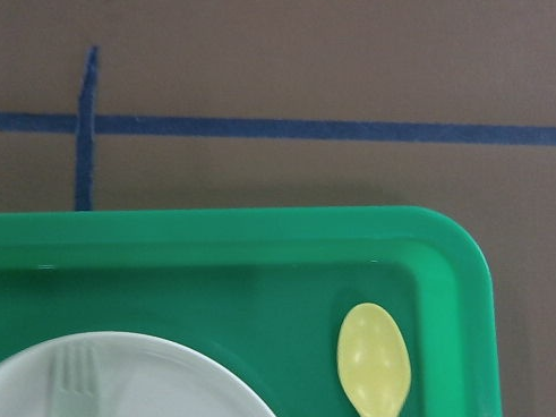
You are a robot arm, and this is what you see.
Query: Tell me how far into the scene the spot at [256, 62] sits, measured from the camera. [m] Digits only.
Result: 0.273
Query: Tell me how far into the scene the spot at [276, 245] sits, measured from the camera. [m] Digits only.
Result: 0.241
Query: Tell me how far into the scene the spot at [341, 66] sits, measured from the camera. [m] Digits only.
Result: 0.274
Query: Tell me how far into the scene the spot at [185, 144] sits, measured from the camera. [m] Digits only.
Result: 0.269
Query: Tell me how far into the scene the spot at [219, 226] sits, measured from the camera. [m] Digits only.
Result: 0.232
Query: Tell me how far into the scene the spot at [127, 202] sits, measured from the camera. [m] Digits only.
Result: 0.265
